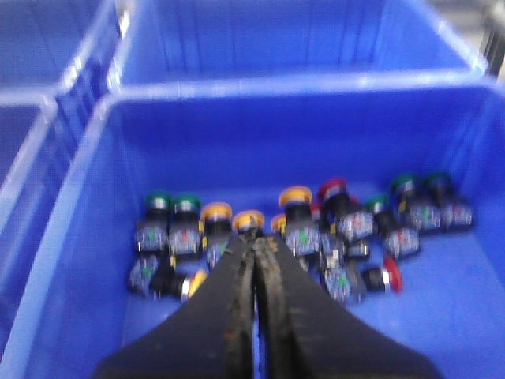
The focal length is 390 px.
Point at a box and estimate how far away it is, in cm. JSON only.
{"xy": [177, 39], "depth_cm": 66.2}
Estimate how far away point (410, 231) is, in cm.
43.8
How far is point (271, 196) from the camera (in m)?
0.505
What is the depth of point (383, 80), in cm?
42.2
